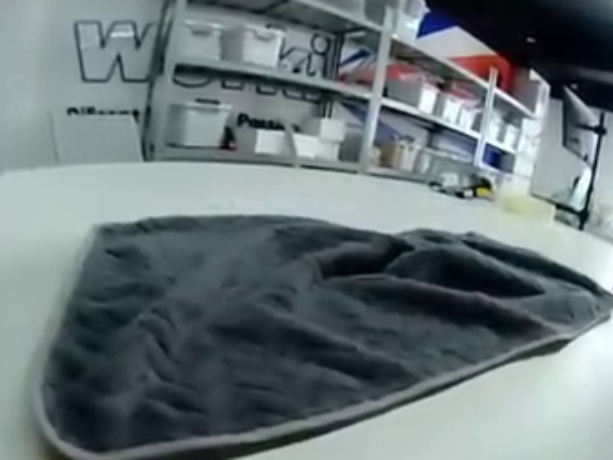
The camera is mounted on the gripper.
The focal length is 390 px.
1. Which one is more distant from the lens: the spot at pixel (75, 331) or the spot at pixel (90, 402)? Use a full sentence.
Of the spot at pixel (75, 331) and the spot at pixel (90, 402), the camera is farther from the spot at pixel (75, 331).
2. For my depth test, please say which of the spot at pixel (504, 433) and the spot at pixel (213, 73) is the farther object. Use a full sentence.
Of the spot at pixel (504, 433) and the spot at pixel (213, 73), the camera is farther from the spot at pixel (213, 73).
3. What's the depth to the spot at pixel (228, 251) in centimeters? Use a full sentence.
From the lens, the spot at pixel (228, 251) is about 33.8 centimeters away.
